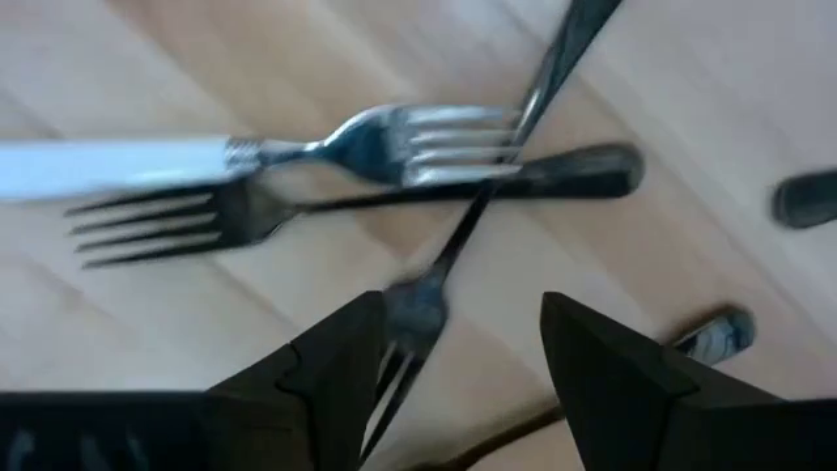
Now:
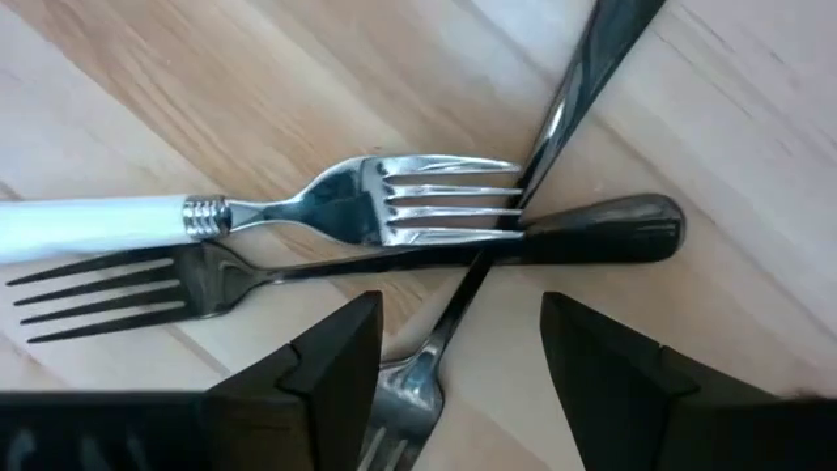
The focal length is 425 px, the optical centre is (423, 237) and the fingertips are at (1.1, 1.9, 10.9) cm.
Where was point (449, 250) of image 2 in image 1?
[455, 186]
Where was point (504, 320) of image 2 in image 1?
[500, 246]
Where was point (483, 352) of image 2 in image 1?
[482, 275]
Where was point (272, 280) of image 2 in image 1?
[303, 213]
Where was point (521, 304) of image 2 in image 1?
[513, 231]
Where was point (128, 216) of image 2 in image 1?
[173, 154]
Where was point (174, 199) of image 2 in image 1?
[217, 140]
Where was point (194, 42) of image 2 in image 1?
out of view
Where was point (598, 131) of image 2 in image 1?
[578, 87]
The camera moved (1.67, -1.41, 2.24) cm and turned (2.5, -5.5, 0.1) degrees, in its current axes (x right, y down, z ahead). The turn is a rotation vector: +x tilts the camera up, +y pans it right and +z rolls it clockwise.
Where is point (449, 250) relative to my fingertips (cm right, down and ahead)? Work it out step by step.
Match in image 1: (455, 186)
Lens distortion: small
Without the rotation = (455, 186) rotated by (-2.5, 5.5, -0.1) degrees = (496, 204)
Shift in x = 496 - 449 = 47 px
Pixels from centre = 496 - 423 = 73 px
Depth = (focal length * move right - pixels from centre * move ahead) / shift = (425 * 1.67 - 73 * 2.24) / 47 = (709.75 - 163.52) / 47 = 546.23 / 47 = 11.6 cm
Right of the camera = (x - centre x) * depth / focal length = (449 - 423) * 11.6 / 425 = 0.7 cm
Down from the camera = (y - centre y) * depth / focal length = (250 - 237) * 11.6 / 425 = 0.4 cm
Offset = (right, down, depth) - fingertips = (0.7, 0.4, 11.6) - (1.1, 1.9, 10.9) = (-0.4, -1.5, 0.7) cm
Between the fingers? maybe
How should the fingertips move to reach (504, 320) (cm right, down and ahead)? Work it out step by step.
Match in image 1: (500, 246)
Lens distortion: small
Without the rotation = (500, 246) rotated by (-2.5, 5.5, -0.1) degrees = (543, 265)
Shift in y = 265 - 320 = -55 px
Pixels from centre = 265 - 237 = 28 px
Depth = (focal length * move down - pixels from centre * move ahead) / shift = (425 * (-1.41) - 28 * 2.24) / (-55) = (-599.25 - 62.72) / (-55) = -661.97 / (-55) = 12.0 cm
Right of the camera = (x - centre x) * depth / focal length = (504 - 423) * 12.0 / 425 = 2.3 cm
Down from the camera = (y - centre y) * depth / focal length = (320 - 237) * 12.0 / 425 = 2.3 cm
Offset = (right, down, depth) - fingertips = (2.3, 2.3, 12.0) - (1.1, 1.9, 10.9) = (1.2, 0.4, 1.1) cm
Between the fingers? maybe
